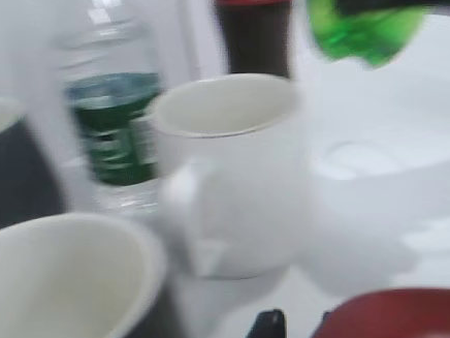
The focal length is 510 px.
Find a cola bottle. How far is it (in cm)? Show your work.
Pixel: (255, 23)
Edge pixels: (220, 29), (289, 29)
Size in the image = 289 − 220 = 69 px
Real size ≈ 5.0 cm
Distance from the camera = focal length × real size / size in the image = 510 × 5.0 / 69 = 37.0 cm
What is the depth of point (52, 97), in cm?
39.8
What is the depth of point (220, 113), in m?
0.310
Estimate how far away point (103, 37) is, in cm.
29.8
